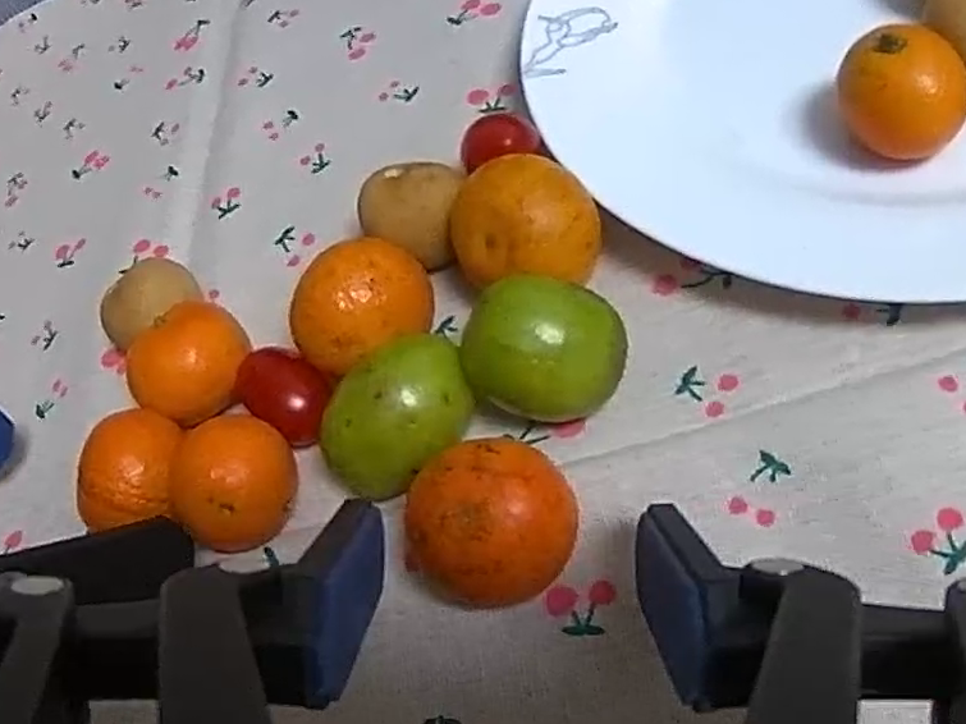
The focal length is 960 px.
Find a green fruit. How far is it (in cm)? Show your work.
Location: (543, 343)
Edge pixels: (467, 323), (622, 375)
Span in pixels = sqrt((622 - 467)**2 + (375 - 323)**2) = 163 px
Physical span ~ 3.2 cm
Distance = focal length * physical span / span in pixels = 960 * 3.2 / 163 = 18.8 cm
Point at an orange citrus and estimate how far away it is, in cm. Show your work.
Location: (521, 210)
Edge pixels: (449, 223), (600, 216)
Span in pixels = sqrt((600 - 449)**2 + (223 - 216)**2) = 151 px
Physical span ~ 3.4 cm
Distance = focal length * physical span / span in pixels = 960 * 3.4 / 151 = 21.6 cm
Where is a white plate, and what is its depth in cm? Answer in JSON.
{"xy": [692, 26], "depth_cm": 25.5}
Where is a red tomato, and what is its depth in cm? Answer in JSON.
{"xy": [279, 389], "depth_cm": 21.2}
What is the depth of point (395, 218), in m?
0.224
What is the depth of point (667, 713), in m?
0.155
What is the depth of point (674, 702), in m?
0.155
